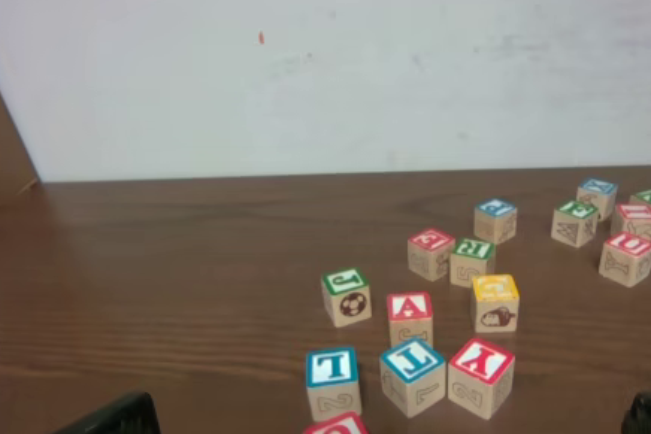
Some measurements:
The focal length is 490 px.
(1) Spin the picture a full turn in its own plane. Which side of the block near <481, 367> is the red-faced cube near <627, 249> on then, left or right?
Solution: right
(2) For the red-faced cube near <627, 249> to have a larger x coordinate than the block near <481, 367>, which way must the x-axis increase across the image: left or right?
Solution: right
